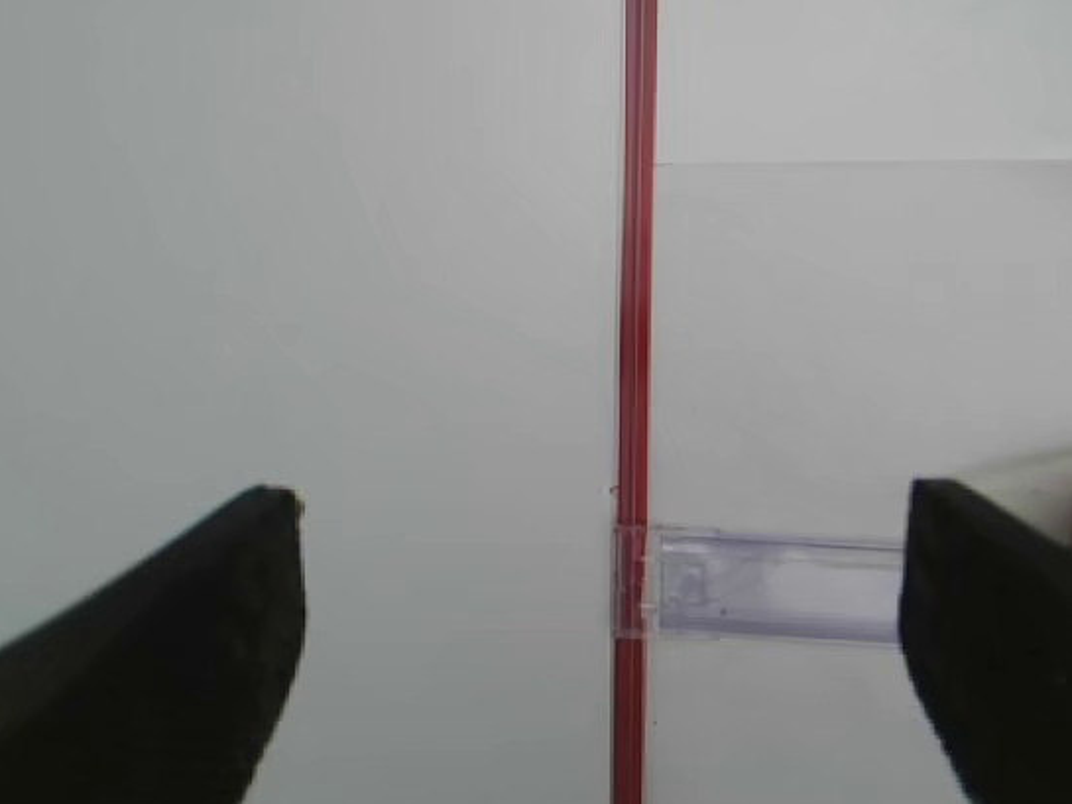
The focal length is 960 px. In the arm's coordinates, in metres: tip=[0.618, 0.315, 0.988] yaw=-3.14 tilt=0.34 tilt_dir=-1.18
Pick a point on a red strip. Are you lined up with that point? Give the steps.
Red strip: at (640, 390)
Going straight down, the gripper lands at: (676, 373)
Offset right in the image ≈ -0.012 m
Offset up in the image ≈ -0.006 m
Image right, in the arm's axes = (cos(yaw), sin(yaw)) = (cos(-3.14), sin(-3.14)) = (-1.000, -0.002)
Image up, in the arm's axes = (-sin(yaw), cos(yaw)) = (0.002, -1.000)
Move = offset right * image right + offset up * image up = -0.012 * (-1.000, -0.002) + (-0.006) * (0.002, -1.000) = (0.012, 0.006) m
New position = tip + move = (0.618, 0.315) + (0.012, 0.006) = (0.630, 0.321) m
Length of the move = sqrt(0.012^2 + 0.006^2) = 0.013 m
Lined up (within 0.02 m)? 0.013 < 0.02, so yes
